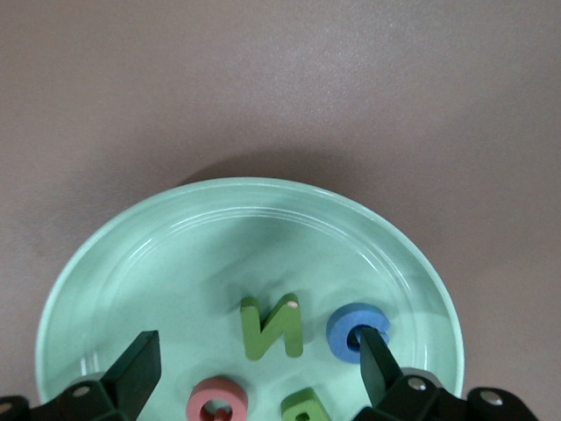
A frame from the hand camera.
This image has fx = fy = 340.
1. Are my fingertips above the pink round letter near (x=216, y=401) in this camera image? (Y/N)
Y
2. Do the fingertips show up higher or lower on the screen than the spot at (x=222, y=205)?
lower
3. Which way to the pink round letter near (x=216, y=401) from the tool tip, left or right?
left
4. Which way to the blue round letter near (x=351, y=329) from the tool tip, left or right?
right
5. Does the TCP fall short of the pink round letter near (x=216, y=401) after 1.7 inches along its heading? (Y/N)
N
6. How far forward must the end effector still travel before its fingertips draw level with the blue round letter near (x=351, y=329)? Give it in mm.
around 8 millimetres
